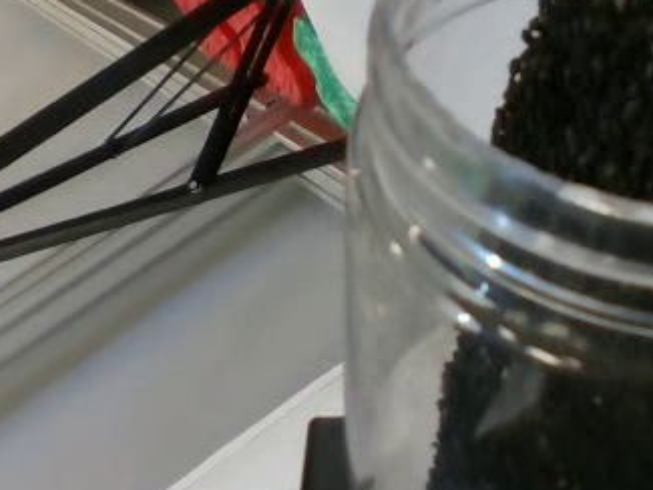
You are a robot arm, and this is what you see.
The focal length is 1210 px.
**How far back is the spot at [9, 3] relative to the spot at [234, 302], as seen by the camera? I need it in inches. Round it. Reply in plain English.**
37 inches.

**At what distance from the camera does the spot at [111, 235] appear? I need it in inches. Round it. Reply in plain English.**
That's 45 inches.

**55 inches — is the spot at [59, 13] closer than that to the camera?**
no

**How far is it from the spot at [139, 248] over to the spot at [59, 13]? I need it in inches. Round it. Reply in plain English.**
I'd say 31 inches.

**Find the distance between the spot at [133, 332] and the camera. I need it in inches. Round it. Reply in plain English.**
Approximately 45 inches.

**How far does the camera sit from the spot at [139, 248]? I need it in inches. Round it. Reply in plain English.**
It's about 46 inches away.

**At what distance from the camera does the spot at [179, 322] appear? I need it in inches. Round it. Reply in plain English.**
I'd say 44 inches.

